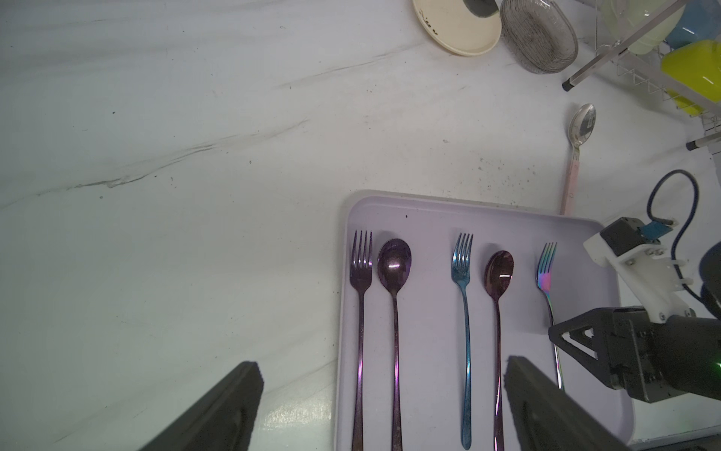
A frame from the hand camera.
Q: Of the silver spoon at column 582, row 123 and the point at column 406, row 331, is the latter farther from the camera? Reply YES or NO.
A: NO
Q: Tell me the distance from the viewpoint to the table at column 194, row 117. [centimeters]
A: The distance from the camera to the table at column 194, row 117 is 26.2 cm.
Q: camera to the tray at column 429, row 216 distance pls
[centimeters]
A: Along the camera's viewing axis, the tray at column 429, row 216 is 30.9 cm out.
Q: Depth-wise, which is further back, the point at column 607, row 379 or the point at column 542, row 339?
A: Given the point at column 607, row 379 and the point at column 542, row 339, the farther one from the lens is the point at column 542, row 339.
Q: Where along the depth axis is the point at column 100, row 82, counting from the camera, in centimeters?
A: Measured from the camera, the point at column 100, row 82 is 24.5 cm away.
